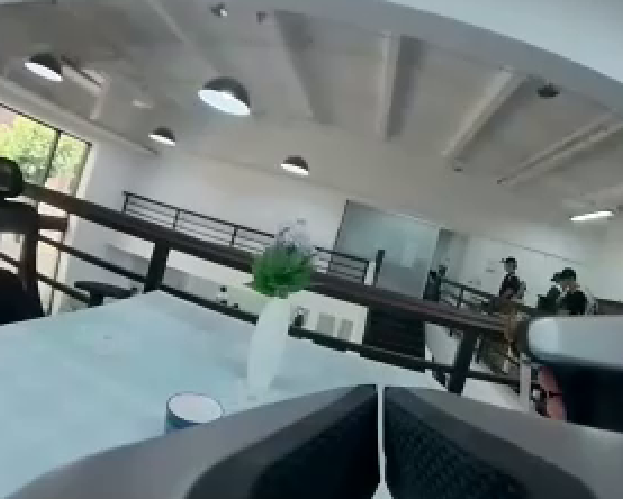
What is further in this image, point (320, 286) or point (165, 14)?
point (165, 14)

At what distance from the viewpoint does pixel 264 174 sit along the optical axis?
19.846ft

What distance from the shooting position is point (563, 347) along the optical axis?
0.521 ft

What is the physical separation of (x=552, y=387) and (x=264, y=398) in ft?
2.055

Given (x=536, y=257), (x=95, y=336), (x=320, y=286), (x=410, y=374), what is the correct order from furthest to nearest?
(x=536, y=257) → (x=320, y=286) → (x=410, y=374) → (x=95, y=336)

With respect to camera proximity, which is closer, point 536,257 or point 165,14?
point 165,14

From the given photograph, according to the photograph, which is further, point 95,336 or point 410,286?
point 410,286

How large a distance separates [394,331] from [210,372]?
4.655m

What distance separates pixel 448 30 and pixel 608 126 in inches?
134.22

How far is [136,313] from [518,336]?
3.378 ft

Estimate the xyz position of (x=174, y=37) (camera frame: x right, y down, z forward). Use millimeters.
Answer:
(-2082, -2976, 4322)

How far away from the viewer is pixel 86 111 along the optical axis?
4626 mm

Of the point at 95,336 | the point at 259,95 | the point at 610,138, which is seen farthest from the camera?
the point at 259,95

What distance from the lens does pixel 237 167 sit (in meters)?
6.119

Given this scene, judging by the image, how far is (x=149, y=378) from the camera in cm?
66.3

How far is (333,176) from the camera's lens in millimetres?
5708

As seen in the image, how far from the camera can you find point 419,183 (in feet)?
17.793

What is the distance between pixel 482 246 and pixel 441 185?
1254 mm

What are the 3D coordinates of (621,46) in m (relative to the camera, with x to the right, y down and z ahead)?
(1.399, -0.943, 0.993)

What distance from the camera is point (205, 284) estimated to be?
5.692 m

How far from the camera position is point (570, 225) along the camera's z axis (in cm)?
484.1

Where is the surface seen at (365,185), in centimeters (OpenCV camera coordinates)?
(89.5, -108.5, 560.7)

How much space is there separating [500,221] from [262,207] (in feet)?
13.675
